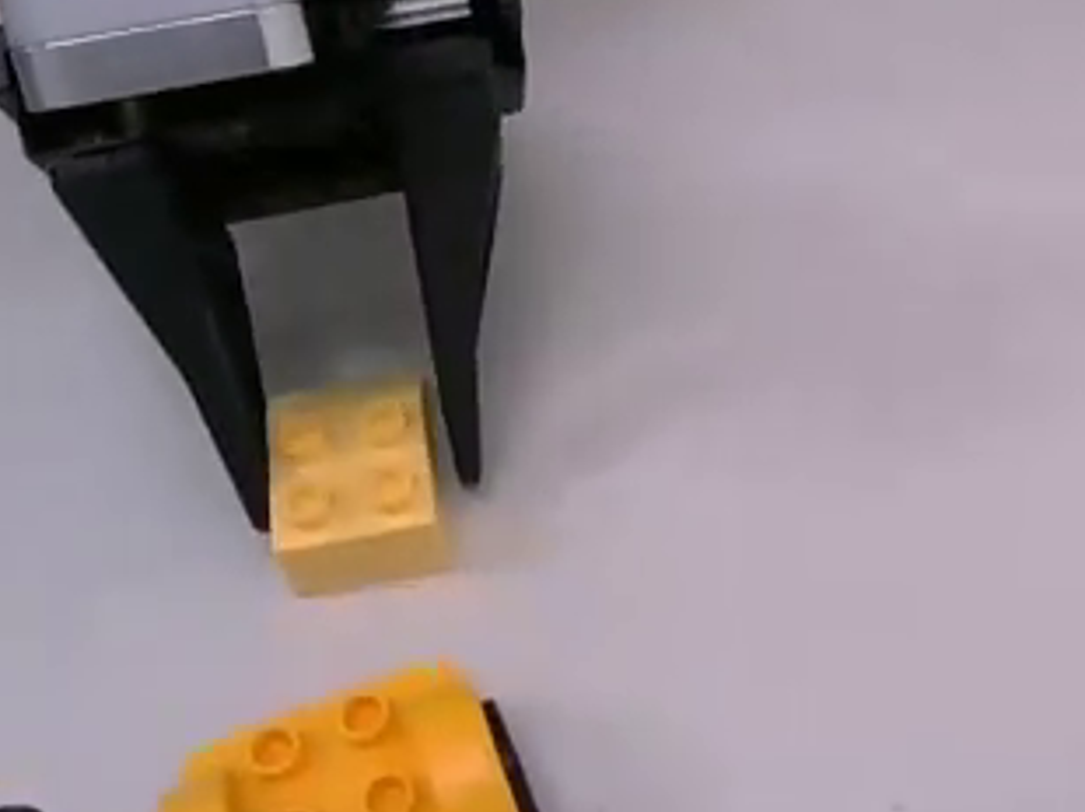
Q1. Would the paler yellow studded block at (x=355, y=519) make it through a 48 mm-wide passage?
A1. Yes.

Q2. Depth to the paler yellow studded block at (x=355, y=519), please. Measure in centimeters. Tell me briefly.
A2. The z-distance from the camera to the paler yellow studded block at (x=355, y=519) is 26.6 cm.

